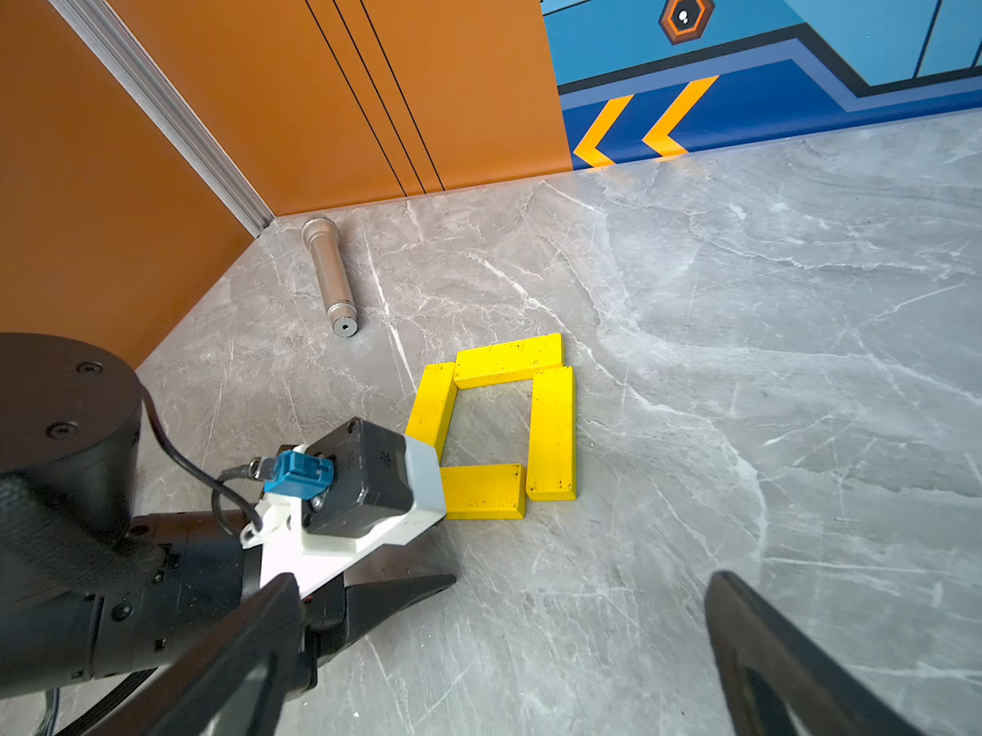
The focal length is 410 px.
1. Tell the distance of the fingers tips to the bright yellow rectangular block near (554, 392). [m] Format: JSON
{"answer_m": 0.207}
